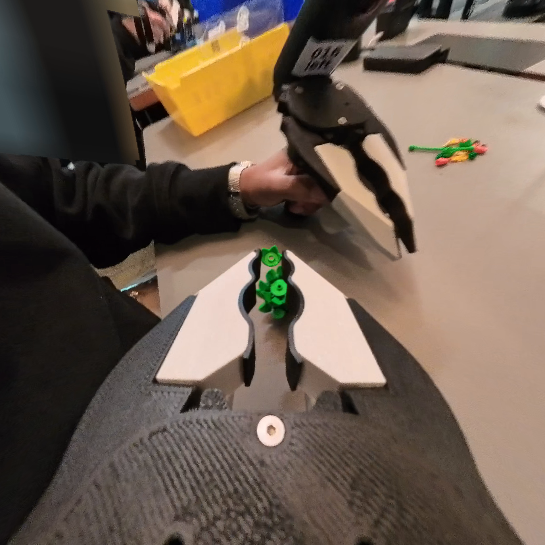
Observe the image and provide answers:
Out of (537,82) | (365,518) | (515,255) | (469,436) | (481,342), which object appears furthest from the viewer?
(537,82)

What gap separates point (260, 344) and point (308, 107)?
0.20 metres

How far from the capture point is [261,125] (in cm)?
45.7

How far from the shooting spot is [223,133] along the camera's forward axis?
481mm

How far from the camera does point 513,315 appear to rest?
0.551ft

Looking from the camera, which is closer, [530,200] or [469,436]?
[469,436]

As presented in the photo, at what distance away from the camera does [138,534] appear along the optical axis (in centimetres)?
3.7

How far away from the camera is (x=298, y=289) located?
0.10m

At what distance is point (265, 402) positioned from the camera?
177mm

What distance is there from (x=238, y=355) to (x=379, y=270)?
185 mm

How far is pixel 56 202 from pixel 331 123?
0.32 m

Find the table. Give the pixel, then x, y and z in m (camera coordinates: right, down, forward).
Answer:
[442, 265], at (0.151, -0.006, 0.203)

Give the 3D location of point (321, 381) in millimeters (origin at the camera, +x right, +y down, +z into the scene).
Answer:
(14, 32, 67)

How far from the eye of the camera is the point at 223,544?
0.04 metres

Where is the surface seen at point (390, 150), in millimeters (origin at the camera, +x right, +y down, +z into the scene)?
(95, -99, 185)

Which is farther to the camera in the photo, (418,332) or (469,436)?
(418,332)

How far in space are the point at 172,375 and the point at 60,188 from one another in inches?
13.10

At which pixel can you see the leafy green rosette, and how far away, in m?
[272,298], 0.188 m

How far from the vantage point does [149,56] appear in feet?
2.83
